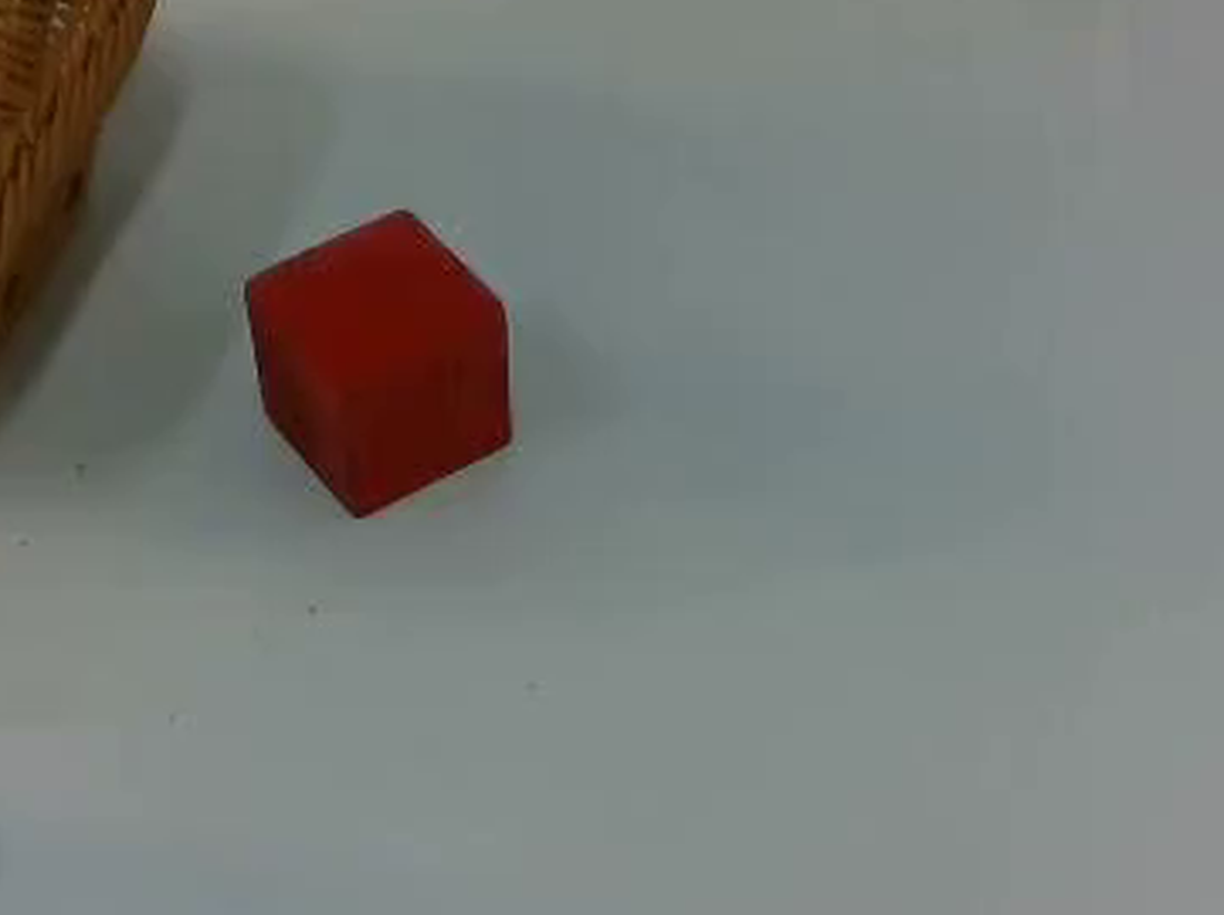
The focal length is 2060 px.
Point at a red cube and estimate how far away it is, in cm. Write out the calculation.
Position in the image: (374, 327)
Edge pixels: (325, 241), (444, 477)
Apparent span = sqrt((444 - 325)**2 + (477 - 241)**2) = 264 px
True span ~ 6.7 cm
Depth = focal length * true span / apparent span = 2060 * 6.7 / 264 = 52.3 cm
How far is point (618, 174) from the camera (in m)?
0.618
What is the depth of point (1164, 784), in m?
0.469
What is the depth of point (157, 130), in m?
0.642
